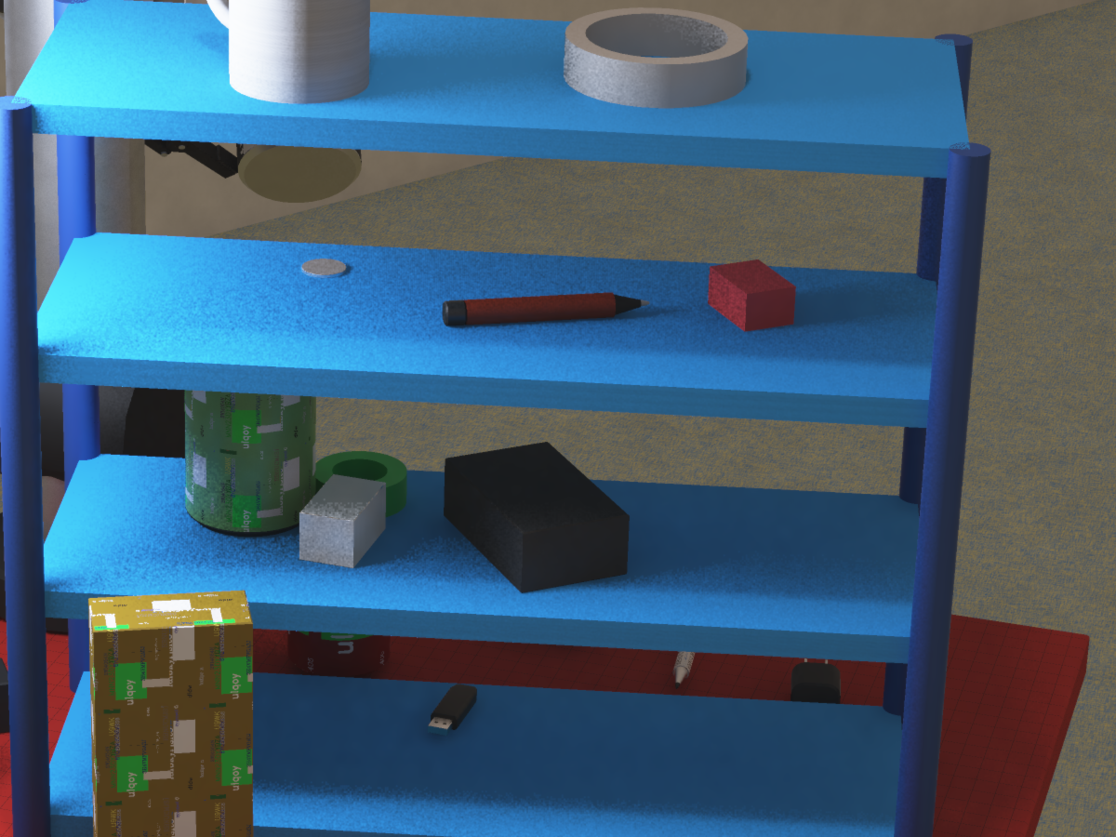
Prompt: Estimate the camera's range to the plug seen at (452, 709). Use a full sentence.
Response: The z-distance from the camera to the plug seen at (452, 709) is 7.1 ft.

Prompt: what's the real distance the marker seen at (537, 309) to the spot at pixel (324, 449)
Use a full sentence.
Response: The distance from the marker seen at (537, 309) to the spot at pixel (324, 449) is 8.9 ft.

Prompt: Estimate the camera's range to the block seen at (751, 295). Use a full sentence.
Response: Relative to the camera, the block seen at (751, 295) sits at a depth of 6.6 ft.

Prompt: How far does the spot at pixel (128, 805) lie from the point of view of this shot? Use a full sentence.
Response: Relative to the camera, the spot at pixel (128, 805) sits at a depth of 6.4 ft.

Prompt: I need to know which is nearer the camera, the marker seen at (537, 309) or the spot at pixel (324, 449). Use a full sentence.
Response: Out of the marker seen at (537, 309) and the spot at pixel (324, 449), closest to the camera is the marker seen at (537, 309).

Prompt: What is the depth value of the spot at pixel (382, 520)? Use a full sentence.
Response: From where the picture was taken, the spot at pixel (382, 520) is about 6.8 ft away.

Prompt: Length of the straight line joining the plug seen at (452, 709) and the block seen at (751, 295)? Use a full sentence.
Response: The block seen at (751, 295) lies at a distance from the plug seen at (452, 709) of about 1.1 ft.

